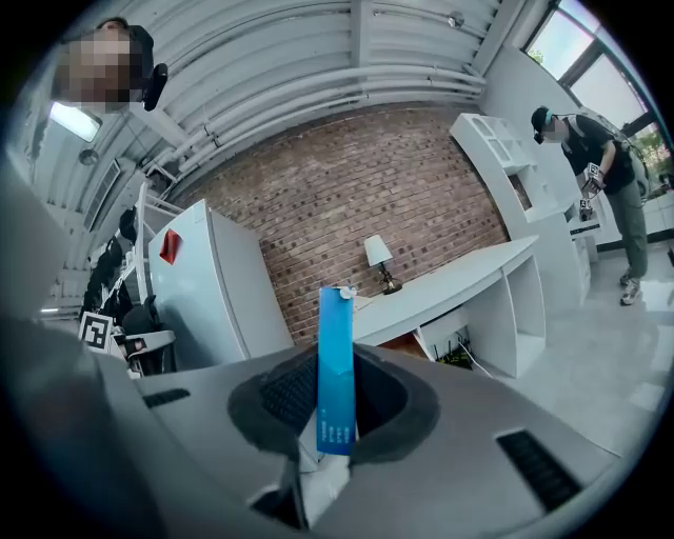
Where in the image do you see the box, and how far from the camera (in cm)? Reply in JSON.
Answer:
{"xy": [337, 362], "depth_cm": 9.1}

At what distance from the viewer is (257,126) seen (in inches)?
41.45

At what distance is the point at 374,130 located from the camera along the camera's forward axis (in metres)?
1.201

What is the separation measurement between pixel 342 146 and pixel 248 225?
1.057m

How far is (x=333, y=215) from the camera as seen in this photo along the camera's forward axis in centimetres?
115.2

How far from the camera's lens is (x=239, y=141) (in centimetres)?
108.6

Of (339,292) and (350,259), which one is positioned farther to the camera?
(350,259)

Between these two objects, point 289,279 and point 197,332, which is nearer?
point 197,332

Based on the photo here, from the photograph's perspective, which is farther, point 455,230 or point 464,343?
point 455,230

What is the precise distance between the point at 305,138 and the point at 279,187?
1.872 ft

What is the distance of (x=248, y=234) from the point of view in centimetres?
97.2

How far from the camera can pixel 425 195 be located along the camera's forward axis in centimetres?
113.1

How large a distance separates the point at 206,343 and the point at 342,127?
1.874 m

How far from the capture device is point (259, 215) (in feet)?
3.877

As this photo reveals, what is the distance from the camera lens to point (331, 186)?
1171 millimetres

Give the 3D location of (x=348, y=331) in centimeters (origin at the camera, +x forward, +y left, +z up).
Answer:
(9.8, -0.7, -4.2)

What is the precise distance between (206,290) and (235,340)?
23.4 centimetres

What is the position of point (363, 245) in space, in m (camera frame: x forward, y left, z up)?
(1.125, -0.197, 0.149)
